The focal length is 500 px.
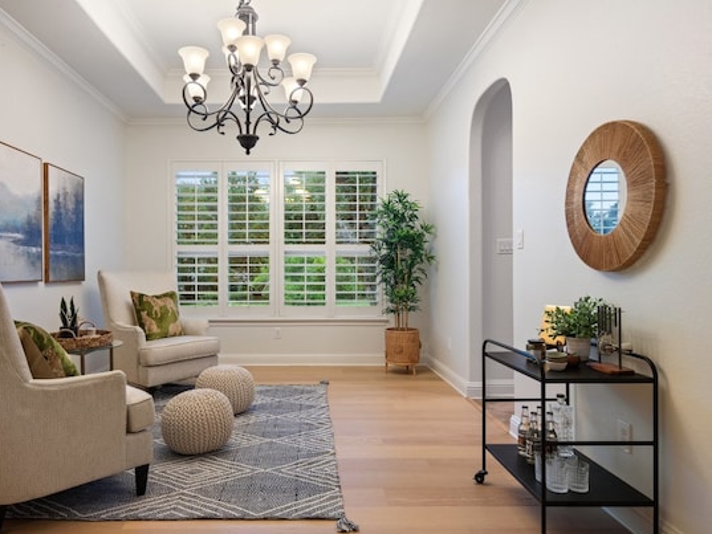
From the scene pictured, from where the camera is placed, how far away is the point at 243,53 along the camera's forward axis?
9.76 feet

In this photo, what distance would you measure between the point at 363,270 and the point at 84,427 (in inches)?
153

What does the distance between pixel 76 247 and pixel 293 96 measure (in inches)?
94.9

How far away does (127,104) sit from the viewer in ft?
16.7

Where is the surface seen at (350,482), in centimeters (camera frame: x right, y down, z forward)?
(-3, 110, 257)

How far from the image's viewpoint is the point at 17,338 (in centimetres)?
195

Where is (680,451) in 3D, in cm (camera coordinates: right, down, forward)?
(118, 67, 189)

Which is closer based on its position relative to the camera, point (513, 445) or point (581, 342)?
point (581, 342)

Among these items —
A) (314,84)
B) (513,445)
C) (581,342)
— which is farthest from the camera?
(314,84)

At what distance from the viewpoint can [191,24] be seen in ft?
13.3

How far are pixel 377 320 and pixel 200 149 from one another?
278 centimetres

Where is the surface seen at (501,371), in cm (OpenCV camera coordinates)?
(128, 92, 449)

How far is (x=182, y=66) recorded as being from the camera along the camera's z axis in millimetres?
4941

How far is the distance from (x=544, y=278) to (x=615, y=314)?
82cm

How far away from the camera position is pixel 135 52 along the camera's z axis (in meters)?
4.18

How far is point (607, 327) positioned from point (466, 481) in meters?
1.07

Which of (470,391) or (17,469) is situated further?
(470,391)

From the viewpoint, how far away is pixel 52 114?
3.98 meters

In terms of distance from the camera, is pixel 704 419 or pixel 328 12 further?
pixel 328 12

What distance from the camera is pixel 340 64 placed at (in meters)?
4.97

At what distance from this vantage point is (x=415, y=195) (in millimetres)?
5745

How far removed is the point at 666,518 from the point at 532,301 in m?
1.36

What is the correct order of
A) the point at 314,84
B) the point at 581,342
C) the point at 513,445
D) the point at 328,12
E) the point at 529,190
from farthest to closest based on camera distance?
the point at 314,84, the point at 328,12, the point at 529,190, the point at 513,445, the point at 581,342
